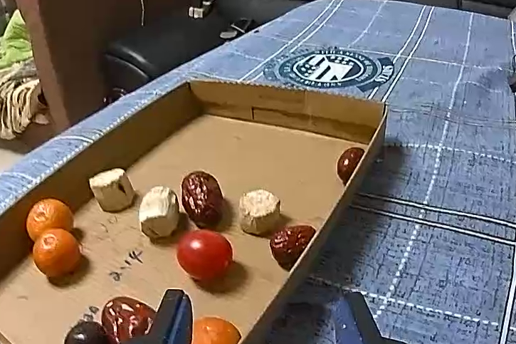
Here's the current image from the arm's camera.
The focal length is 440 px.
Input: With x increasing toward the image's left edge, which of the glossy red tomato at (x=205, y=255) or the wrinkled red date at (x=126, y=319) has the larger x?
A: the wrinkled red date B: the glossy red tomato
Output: A
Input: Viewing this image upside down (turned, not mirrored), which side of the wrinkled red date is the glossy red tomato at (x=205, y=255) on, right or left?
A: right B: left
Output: B
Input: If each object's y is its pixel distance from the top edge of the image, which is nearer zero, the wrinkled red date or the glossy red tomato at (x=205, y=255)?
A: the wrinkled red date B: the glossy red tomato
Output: B
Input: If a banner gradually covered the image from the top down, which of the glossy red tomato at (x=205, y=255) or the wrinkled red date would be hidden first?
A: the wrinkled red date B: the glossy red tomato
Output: B
